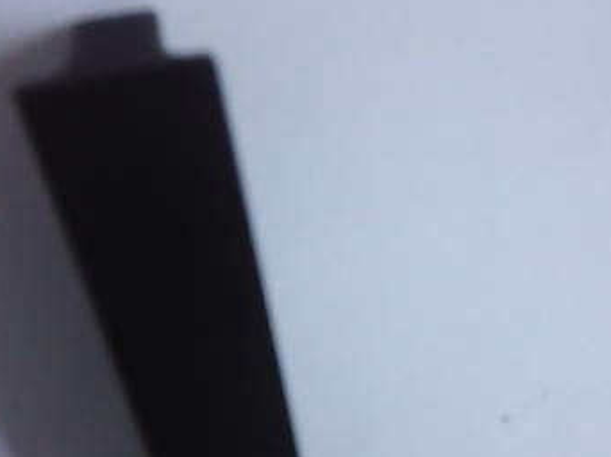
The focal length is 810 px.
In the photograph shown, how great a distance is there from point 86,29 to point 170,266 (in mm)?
21

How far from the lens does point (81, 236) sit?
0.213 ft

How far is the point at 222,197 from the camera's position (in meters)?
0.07

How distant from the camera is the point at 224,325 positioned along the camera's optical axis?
0.229 ft

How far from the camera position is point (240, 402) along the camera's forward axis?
7.3cm

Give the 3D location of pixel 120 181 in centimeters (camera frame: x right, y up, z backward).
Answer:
(-1.4, 0.4, -6.4)

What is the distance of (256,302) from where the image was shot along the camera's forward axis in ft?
0.23

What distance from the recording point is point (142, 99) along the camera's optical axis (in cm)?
6.3

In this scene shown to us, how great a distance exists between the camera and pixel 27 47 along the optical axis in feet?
0.23

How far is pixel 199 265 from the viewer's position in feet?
0.22

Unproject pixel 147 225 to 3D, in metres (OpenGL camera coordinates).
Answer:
(-0.012, 0.000, -0.065)

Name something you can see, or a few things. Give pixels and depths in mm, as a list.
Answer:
- handle [174,366]: 71 mm
